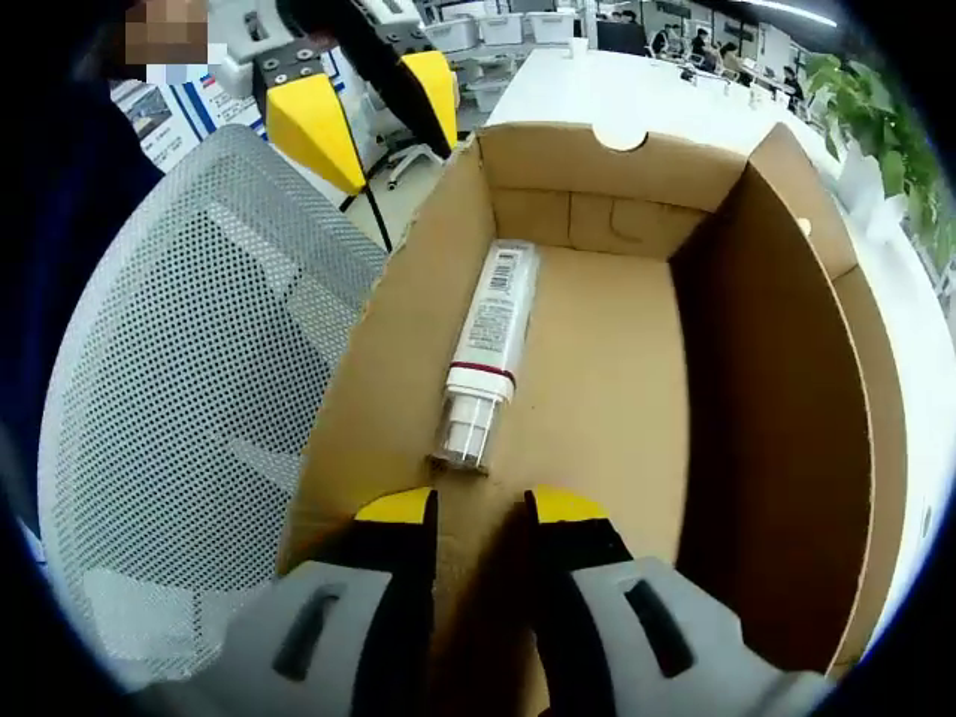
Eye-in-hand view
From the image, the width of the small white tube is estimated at 0.03 m.
